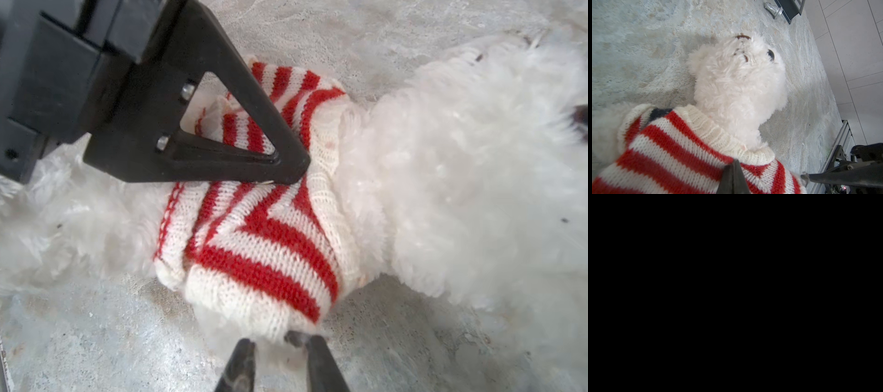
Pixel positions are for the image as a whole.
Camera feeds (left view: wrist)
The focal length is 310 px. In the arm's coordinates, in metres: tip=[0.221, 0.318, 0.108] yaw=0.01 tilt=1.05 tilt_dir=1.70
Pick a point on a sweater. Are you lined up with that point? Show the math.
Sweater: at (268, 249)
Where the gripper would land if lowered straight down: (305, 372)
Gap right in the picture ~ -0.002 m
Gap up in the picture ~ 0.034 m
Picture right, in the arm's axes = (cos(yaw), sin(yaw)) = (cos(0.01), sin(0.01)) = (1.000, 0.010)
Picture up, in the arm's axes = (-sin(yaw), cos(yaw)) = (-0.010, 1.000)
Move = gap right * picture right + gap up * picture up = -0.002 * (1.000, 0.010) + 0.034 * (-0.010, 1.000) = (-0.002, 0.034) m
Target = tip + move = (0.221, 0.318) + (-0.002, 0.034) = (0.219, 0.352) m
Length of the move = sqrt((-0.002)**2 + 0.034**2) = 0.034 m
Lined up (within 0.02 m)? 0.034 >= 0.02, so no
